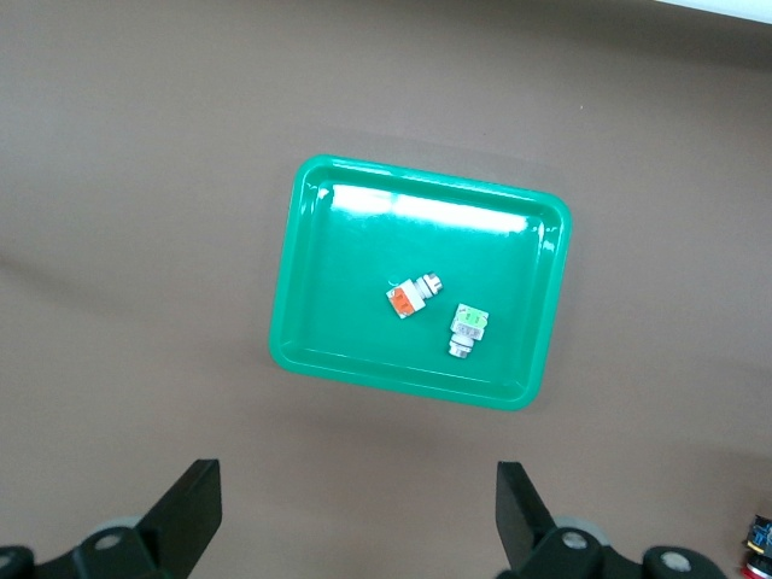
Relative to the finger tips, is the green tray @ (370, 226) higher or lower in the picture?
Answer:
higher
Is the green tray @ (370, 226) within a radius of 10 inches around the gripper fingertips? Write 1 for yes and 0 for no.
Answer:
0
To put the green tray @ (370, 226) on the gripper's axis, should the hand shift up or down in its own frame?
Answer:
up
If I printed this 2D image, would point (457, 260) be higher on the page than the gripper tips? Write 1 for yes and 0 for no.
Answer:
1
